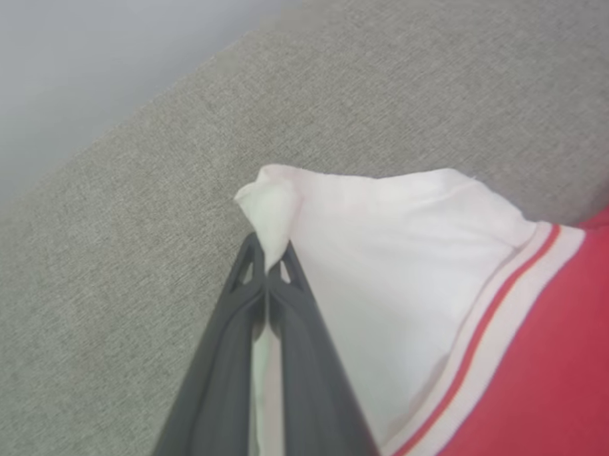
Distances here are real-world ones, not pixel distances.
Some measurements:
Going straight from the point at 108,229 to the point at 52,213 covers 4.0 centimeters.
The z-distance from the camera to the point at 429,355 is 14.3 centimeters.
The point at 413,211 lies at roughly 15.5 centimeters from the camera.
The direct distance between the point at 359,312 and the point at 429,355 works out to 3.4 centimeters.
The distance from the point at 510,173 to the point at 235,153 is 13.7 centimeters.
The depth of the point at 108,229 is 16.4 centimeters.
